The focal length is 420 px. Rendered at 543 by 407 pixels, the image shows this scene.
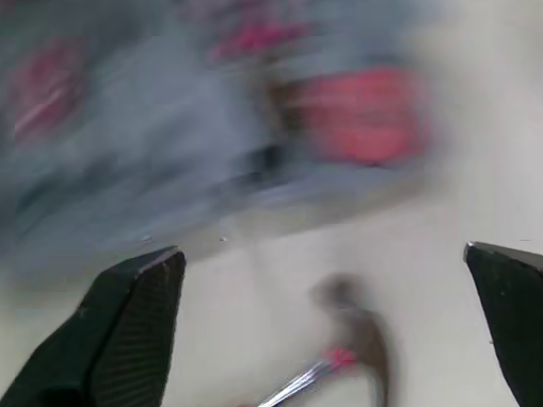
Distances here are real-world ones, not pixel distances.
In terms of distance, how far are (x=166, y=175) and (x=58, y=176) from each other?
0.050 m

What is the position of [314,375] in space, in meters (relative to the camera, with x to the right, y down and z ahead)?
(0.021, 0.084, 0.199)

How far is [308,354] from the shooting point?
20.2 centimetres

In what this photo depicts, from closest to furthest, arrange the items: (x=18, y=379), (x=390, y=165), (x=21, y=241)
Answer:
(x=18, y=379)
(x=21, y=241)
(x=390, y=165)

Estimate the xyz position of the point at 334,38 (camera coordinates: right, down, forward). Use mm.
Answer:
(38, -99, 255)

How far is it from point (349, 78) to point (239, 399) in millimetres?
181

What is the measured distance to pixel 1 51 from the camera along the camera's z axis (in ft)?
0.737

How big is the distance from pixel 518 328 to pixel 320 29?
22.3 centimetres

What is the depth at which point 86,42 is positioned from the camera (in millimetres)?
235

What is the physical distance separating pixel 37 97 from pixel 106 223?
7.6 centimetres

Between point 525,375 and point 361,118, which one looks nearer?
point 525,375

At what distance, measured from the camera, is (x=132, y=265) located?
0.257 feet

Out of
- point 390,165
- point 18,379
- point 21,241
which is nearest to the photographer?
point 18,379

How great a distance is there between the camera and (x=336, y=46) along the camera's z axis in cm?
25.2

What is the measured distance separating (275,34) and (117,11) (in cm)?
9.0

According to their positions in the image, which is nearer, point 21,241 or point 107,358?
point 107,358

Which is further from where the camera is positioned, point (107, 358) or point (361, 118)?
point (361, 118)

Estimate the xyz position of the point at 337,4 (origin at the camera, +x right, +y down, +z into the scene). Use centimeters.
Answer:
(4.2, -12.6, 26.7)

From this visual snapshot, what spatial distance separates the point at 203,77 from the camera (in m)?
0.231

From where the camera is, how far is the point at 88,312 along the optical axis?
65 millimetres

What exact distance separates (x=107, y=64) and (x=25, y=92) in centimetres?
4.3

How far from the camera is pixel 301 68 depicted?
0.243 m

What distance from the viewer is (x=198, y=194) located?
0.681 feet
